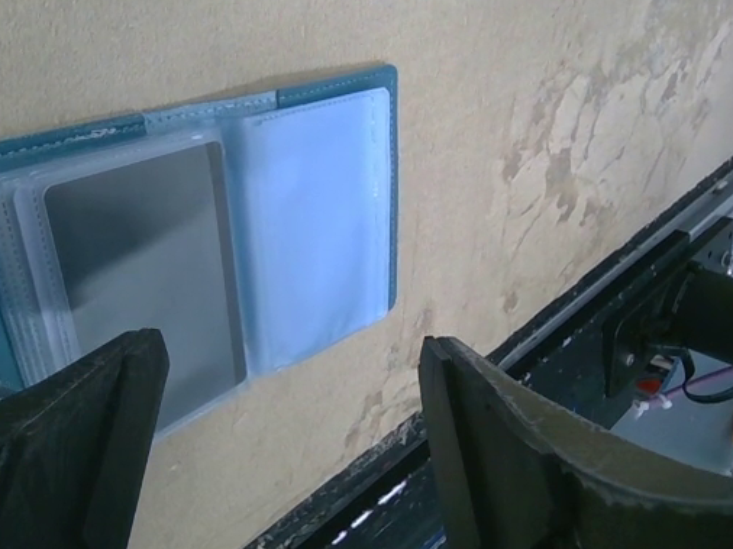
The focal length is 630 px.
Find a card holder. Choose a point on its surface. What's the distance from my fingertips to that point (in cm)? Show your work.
Where the fingertips would meet: pixel (291, 345), depth ≈ 14.8 cm
Card holder: pixel (193, 220), depth ≈ 18.2 cm
Ahead = object depth - fingertip depth = 18.2 - 14.8 = 3.4 cm
Right of the fingertips ≈ -3.0 cm
Down from the fingertips ≈ -3.1 cm
Straight-line distance = sqrt(ahead^2 + right^2 + down^2) = sqrt(3.4^2 + (-3.0)^2 + (-3.1)^2) = 5.5 cm
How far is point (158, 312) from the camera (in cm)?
18.1
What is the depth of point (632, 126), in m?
0.38
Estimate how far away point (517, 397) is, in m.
0.10
